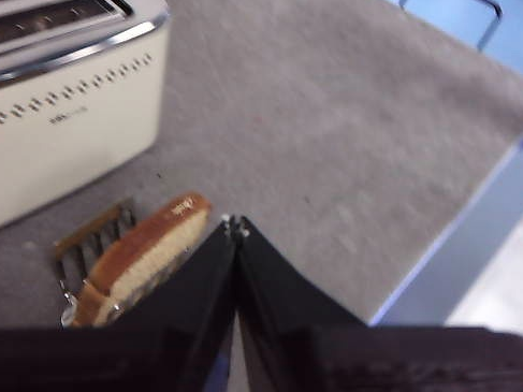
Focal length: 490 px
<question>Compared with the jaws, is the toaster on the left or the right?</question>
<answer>left</answer>
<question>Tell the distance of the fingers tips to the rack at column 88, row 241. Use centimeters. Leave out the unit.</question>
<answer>37.3</answer>
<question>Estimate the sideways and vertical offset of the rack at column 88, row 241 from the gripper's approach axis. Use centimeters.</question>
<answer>left by 14.0 / down by 18.4</answer>
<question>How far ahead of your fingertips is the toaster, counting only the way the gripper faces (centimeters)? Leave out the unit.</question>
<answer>23.4</answer>
